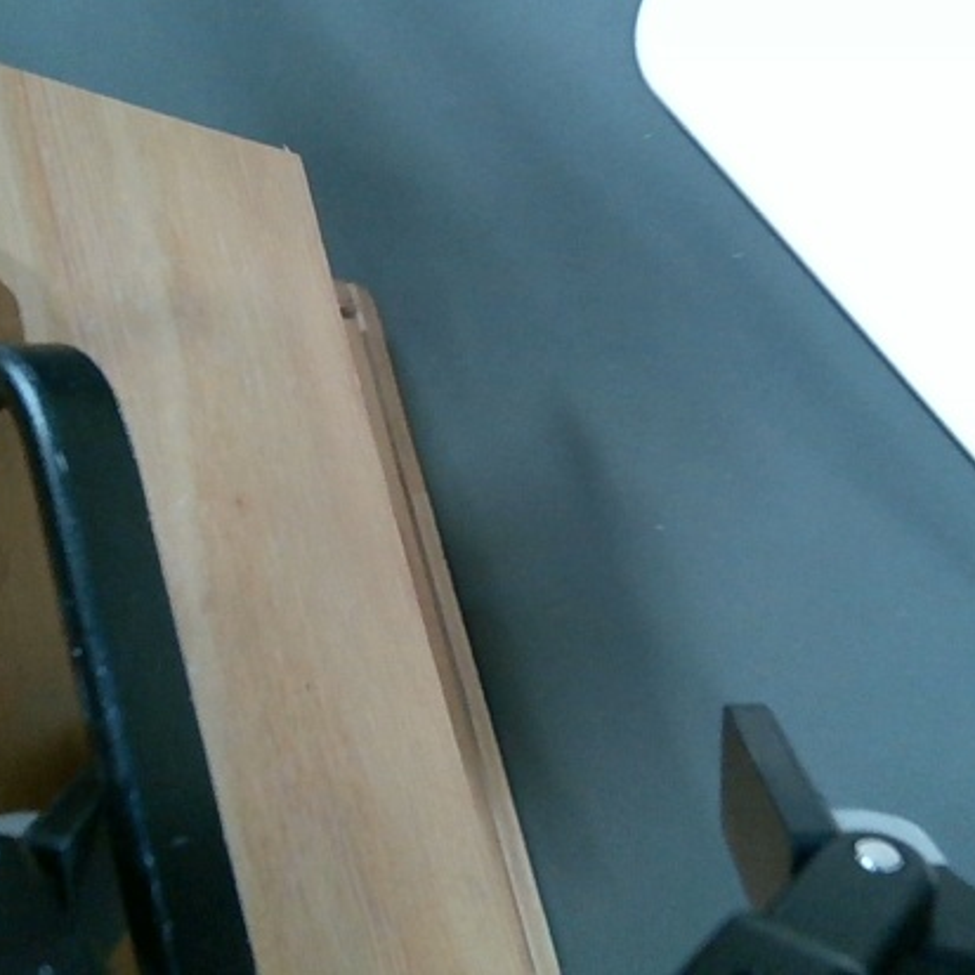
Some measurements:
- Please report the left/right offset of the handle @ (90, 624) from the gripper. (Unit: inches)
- My estimate is 1.7 inches to the left.
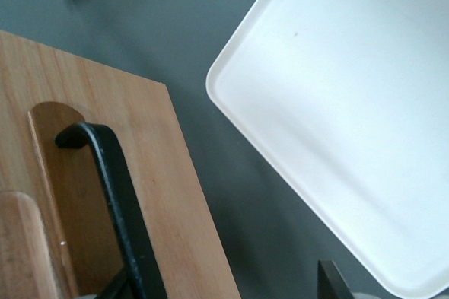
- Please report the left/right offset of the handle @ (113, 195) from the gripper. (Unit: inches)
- My estimate is 1.9 inches to the left.
